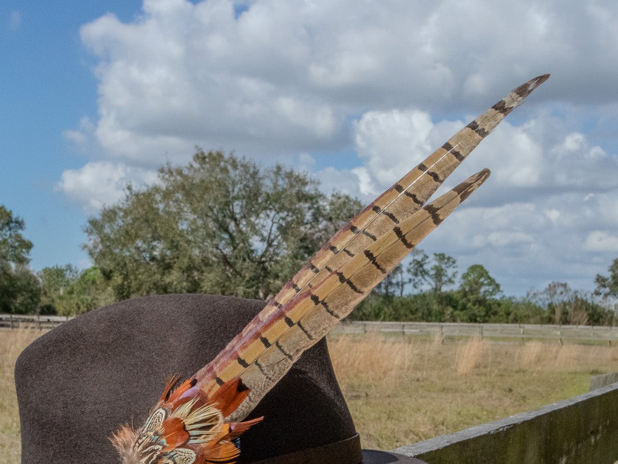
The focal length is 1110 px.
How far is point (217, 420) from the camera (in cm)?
59.1
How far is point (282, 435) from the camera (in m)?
0.640
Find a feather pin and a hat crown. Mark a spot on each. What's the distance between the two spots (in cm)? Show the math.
Feather pin: pixel (285, 331), depth ≈ 58.7 cm
Hat crown: pixel (137, 375), depth ≈ 64.5 cm
Offset across the image ≈ 8.6 cm
Depth offset = 64.5 − 58.7 = 5.8 cm
Distance = √(offset across the image² + depth offset²) = √(8.6² + 5.8²) = 10.4 cm
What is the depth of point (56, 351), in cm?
68.2
